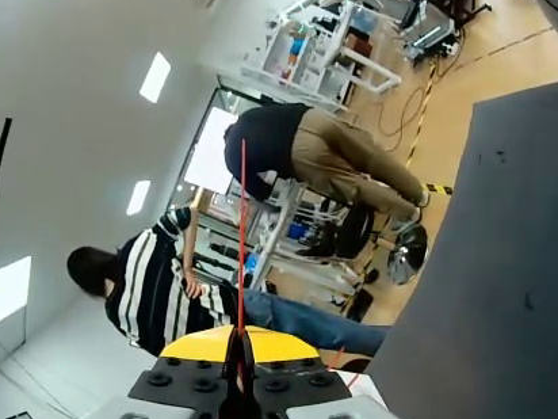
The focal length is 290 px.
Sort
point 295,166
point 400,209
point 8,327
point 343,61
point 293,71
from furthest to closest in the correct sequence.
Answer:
point 293,71
point 343,61
point 8,327
point 400,209
point 295,166

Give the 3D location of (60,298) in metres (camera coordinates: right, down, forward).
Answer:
(-2.693, 1.161, 2.677)

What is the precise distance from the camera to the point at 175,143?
4.708m

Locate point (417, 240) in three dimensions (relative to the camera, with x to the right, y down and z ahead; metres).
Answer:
(0.801, 0.178, 1.497)

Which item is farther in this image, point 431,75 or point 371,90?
point 371,90

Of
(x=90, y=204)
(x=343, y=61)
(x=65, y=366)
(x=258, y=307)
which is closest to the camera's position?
(x=258, y=307)

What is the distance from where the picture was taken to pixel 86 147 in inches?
89.56

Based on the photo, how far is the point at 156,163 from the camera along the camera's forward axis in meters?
4.335

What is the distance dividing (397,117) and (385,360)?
2.400 metres

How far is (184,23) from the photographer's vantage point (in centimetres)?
296.4

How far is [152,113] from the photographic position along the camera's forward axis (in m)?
3.397

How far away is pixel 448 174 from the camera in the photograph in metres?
1.441

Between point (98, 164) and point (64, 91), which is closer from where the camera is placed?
point (64, 91)

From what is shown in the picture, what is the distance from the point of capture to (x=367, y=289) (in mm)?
1864

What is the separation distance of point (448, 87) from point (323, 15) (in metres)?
3.554

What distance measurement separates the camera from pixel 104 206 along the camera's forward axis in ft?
10.447

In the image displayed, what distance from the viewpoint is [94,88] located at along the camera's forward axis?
1.983m

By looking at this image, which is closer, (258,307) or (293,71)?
(258,307)

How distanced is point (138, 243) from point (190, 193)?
4920mm

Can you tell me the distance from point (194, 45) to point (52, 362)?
455.9cm

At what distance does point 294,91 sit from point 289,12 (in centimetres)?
221.4

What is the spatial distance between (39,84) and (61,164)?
0.877 metres

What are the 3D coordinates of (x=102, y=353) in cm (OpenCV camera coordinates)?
(-203.4, 174.7, 260.3)
